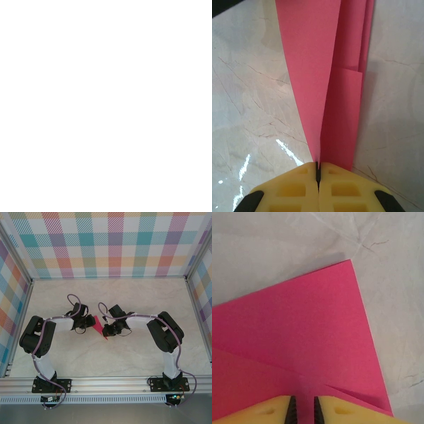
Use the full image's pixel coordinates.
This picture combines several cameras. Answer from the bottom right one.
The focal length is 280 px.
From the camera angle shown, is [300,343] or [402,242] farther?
[402,242]

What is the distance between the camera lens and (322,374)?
9.7 centimetres

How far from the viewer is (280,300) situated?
86 mm

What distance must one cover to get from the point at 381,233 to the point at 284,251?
45mm

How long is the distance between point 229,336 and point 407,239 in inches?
3.45

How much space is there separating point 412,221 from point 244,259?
8.0 centimetres

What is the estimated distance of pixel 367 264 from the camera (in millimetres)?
111

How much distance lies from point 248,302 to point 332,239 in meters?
0.040

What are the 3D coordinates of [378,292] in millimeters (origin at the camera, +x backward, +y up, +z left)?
(-115, 11, -25)

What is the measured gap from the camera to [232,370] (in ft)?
0.261

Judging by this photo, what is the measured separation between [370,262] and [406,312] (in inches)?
1.18

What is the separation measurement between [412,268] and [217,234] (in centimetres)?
8.5

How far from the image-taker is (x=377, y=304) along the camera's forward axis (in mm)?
115

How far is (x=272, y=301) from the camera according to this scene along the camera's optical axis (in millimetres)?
85

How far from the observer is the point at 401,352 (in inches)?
4.93

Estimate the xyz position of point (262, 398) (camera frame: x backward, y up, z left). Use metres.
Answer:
(-0.086, -0.025, 0.017)

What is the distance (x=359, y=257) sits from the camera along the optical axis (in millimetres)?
109

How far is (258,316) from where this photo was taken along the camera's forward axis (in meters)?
0.083

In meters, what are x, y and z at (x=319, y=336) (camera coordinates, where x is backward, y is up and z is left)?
(-0.095, -0.006, -0.001)

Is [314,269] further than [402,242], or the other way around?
[402,242]

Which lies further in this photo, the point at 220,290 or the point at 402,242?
the point at 402,242
